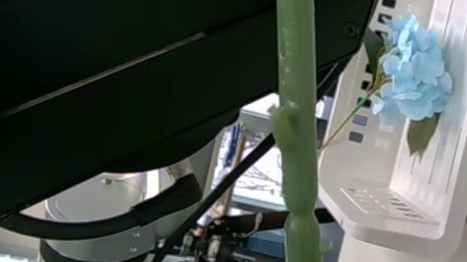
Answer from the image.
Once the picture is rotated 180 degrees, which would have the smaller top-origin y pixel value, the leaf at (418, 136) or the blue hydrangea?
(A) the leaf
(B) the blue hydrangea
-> A
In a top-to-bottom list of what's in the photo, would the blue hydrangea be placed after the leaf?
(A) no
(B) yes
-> A
